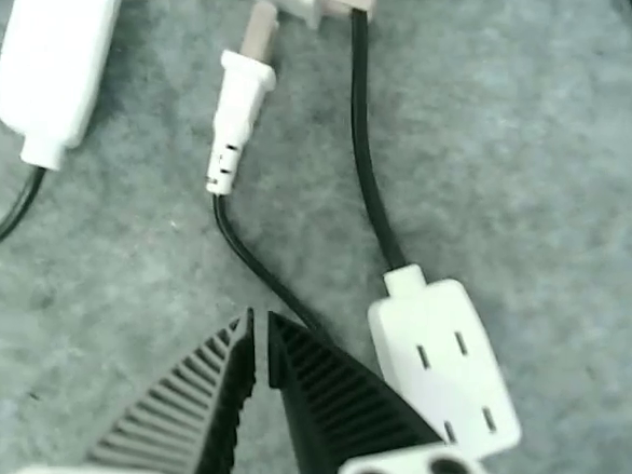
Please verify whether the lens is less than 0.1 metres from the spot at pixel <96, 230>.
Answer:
no
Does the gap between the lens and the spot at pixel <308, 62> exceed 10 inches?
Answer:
no
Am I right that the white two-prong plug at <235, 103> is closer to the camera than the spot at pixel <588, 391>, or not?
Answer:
yes
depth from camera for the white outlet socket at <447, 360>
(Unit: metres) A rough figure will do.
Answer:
0.14 metres
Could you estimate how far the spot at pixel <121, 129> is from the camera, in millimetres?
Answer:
147 millimetres
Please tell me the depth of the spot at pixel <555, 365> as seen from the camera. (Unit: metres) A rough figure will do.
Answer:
0.17 metres
